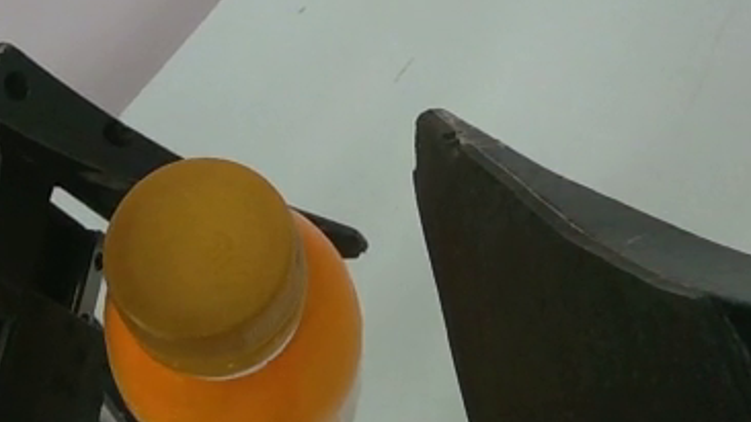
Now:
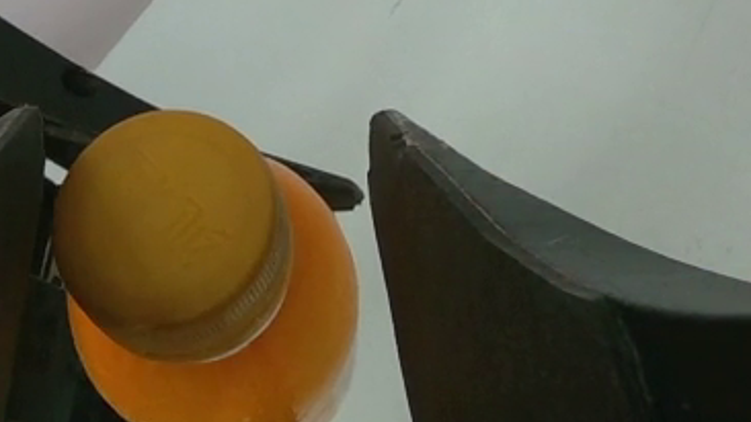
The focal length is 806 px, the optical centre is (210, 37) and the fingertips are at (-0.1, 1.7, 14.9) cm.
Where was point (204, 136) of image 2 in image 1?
[234, 179]
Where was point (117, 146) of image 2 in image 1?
[157, 188]
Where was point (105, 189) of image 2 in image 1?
[148, 224]
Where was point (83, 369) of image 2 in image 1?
[115, 387]
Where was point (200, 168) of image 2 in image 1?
[227, 201]
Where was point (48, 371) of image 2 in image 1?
[78, 390]
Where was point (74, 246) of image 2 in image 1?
[119, 274]
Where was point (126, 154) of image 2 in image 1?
[165, 194]
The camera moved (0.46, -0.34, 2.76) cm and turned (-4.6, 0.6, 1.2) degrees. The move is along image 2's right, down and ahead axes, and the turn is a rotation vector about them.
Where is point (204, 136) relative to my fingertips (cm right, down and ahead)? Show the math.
In image 1: (234, 179)
Lens distortion: small
With the camera's turn undone = (234, 179) rotated by (4.6, -0.6, -1.2) degrees = (228, 113)
Shift in x = 228 - 204 = 24 px
Pixels from centre = 228 - 210 = 18 px
Depth = (focal length * move right - pixels from centre * move ahead) / shift = (806 * 0.46 - 18 * 2.76) / 24 = (370.76 - 49.68) / 24 = 321.08 / 24 = 13.4 cm
Right of the camera = (x - centre x) * depth / focal length = (204 - 210) * 13.4 / 806 = -0.1 cm
Down from the camera = (y - centre y) * depth / focal length = (136 - 37) * 13.4 / 806 = 1.6 cm
Offset = (right, down, depth) - fingertips = (-0.1, 1.6, 13.4) - (-0.1, 1.7, 14.9) = (0.0, -0.1, -1.5) cm
Would the fingertips close on that exact spot? maybe
